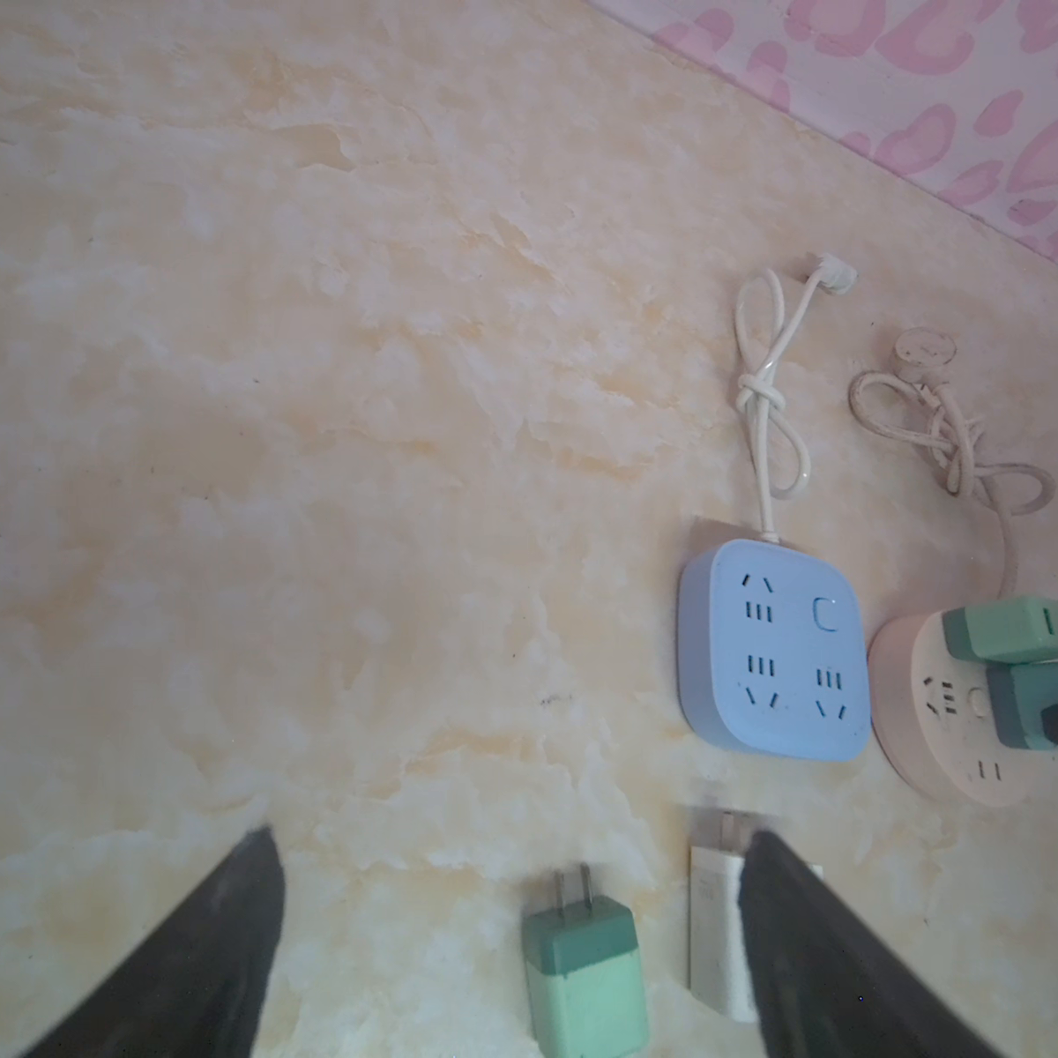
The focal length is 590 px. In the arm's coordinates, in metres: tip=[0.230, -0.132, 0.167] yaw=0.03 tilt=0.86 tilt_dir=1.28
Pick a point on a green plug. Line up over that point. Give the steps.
Green plug: at (577, 938)
Going straight down, the gripper lands at: (357, 801)
Error right in the image ≈ 0.084 m
Error up in the image ≈ -0.047 m
Image right, in the arm's axes = (cos(yaw), sin(yaw)) = (cos(0.03), sin(0.03)) = (1.000, 0.030)
Image up, in the arm's axes = (-sin(yaw), cos(yaw)) = (-0.030, 1.000)
Move = error right × image right + error up × image up = 0.084 × (1.000, 0.030) + (-0.047) × (-0.030, 1.000) = (0.085, -0.044) m
Goal = tip + move = (0.230, -0.132) + (0.085, -0.044) = (0.315, -0.176) m
Distance to move = √(0.085² + (-0.044)²) = 0.096 m
Lined up before moving (within 0.02 m)? 0.096 ≥ 0.02, so no
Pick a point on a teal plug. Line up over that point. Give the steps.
Teal plug: at (1024, 689)
Going straight down, the gripper lands at: (357, 801)
Error right in the image ≈ 0.343 m
Error up in the image ≈ 0.045 m
Image right, in the arm's axes = (cos(yaw), sin(yaw)) = (cos(0.03), sin(0.03)) = (1.000, 0.030)
Image up, in the arm's axes = (-sin(yaw), cos(yaw)) = (-0.030, 1.000)
Move = error right × image right + error up × image up = 0.343 × (1.000, 0.030) + 0.045 × (-0.030, 1.000) = (0.342, 0.055) m
Goal = tip + move = (0.230, -0.132) + (0.342, 0.055) = (0.572, -0.077) m
Distance to move = √(0.342² + 0.055²) = 0.346 m
Lined up before moving (within 0.02 m)? 0.346 ≥ 0.02, so no
